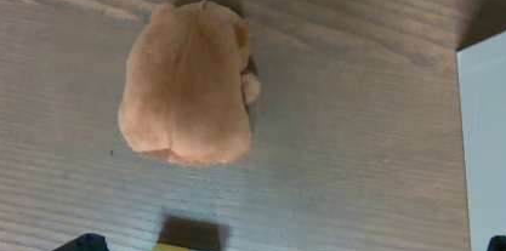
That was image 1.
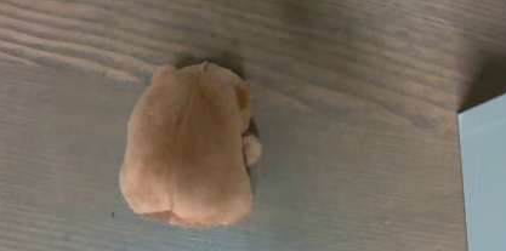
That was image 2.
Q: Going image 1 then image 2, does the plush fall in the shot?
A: Yes.
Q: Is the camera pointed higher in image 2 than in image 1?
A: Yes.
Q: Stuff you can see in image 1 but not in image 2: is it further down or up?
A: Down.
